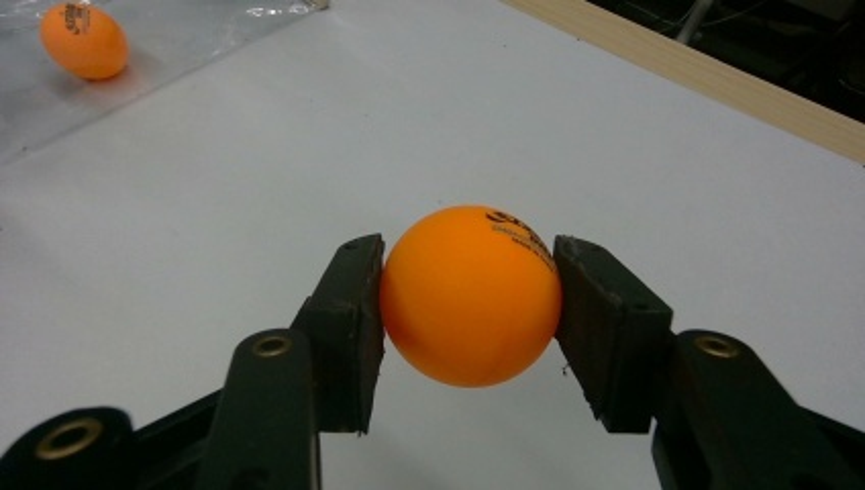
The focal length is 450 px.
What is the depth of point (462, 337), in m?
0.079
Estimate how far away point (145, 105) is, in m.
0.263
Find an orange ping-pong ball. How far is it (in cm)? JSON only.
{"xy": [470, 290], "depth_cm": 7.8}
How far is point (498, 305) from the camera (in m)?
0.078
